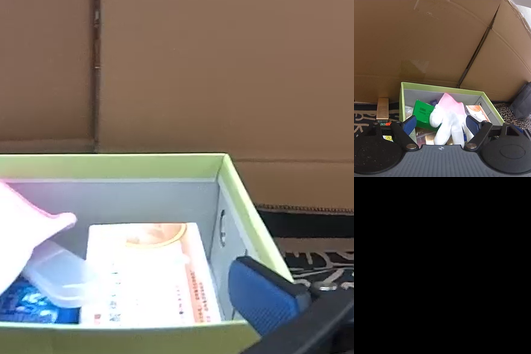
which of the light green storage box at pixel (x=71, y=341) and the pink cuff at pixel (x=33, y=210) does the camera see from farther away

The pink cuff

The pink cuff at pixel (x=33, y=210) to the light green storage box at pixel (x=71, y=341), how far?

13 centimeters

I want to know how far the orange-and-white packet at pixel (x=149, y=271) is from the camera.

23 centimeters

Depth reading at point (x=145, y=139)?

32 centimeters

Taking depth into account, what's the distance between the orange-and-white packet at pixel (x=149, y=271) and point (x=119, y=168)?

9 centimeters

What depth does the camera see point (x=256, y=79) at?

32 centimeters

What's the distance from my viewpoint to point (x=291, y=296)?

10 centimeters

